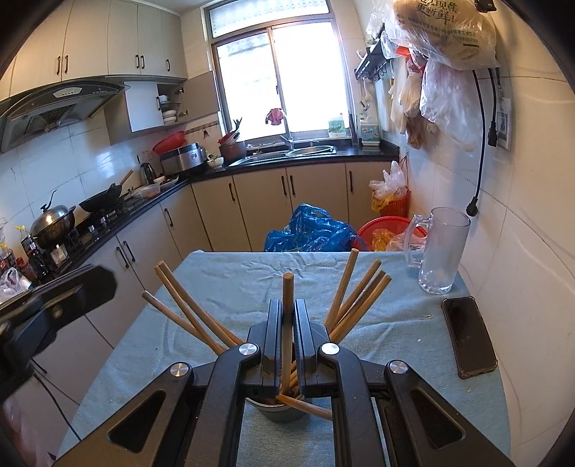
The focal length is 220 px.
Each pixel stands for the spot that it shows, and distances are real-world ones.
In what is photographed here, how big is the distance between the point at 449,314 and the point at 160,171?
2.15m

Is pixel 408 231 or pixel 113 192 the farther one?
pixel 113 192

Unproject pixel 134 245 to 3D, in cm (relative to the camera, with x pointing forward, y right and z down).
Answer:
(101.2, -81.4, -1.3)

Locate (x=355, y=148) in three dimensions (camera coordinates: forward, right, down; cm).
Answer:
(140.0, 51.6, -71.1)

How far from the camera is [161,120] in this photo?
4.531ft

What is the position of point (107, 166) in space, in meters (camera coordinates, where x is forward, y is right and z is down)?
(1.200, -1.352, -0.630)

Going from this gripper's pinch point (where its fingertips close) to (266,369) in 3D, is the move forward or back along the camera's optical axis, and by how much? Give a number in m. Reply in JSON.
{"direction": "back", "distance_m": 0.057}

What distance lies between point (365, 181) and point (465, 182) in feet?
2.69

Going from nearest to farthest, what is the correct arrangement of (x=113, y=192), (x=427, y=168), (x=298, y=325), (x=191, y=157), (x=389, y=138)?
(x=298, y=325) → (x=427, y=168) → (x=113, y=192) → (x=389, y=138) → (x=191, y=157)

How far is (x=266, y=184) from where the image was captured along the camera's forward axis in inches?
55.05

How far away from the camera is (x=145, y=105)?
1.17 meters

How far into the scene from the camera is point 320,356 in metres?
0.08

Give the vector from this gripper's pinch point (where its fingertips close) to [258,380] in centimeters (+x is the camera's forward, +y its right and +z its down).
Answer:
(-6.2, -1.0, 1.0)

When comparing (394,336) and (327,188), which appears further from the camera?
(327,188)

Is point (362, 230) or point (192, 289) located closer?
point (192, 289)

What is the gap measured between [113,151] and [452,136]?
6.642ft

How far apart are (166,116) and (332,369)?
215.8cm

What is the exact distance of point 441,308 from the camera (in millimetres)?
322

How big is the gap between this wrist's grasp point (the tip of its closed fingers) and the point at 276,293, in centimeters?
31.2

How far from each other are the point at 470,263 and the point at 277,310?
65.8 centimetres

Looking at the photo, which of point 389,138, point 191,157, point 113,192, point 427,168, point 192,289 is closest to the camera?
point 192,289

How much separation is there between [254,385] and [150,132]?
213.0 cm

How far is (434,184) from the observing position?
70.5 cm

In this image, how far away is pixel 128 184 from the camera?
54.59 inches

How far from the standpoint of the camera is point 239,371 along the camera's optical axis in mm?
67

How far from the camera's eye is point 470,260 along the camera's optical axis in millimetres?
475

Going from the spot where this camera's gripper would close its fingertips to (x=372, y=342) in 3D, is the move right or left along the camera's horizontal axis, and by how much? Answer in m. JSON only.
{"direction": "right", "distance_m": 0.139}
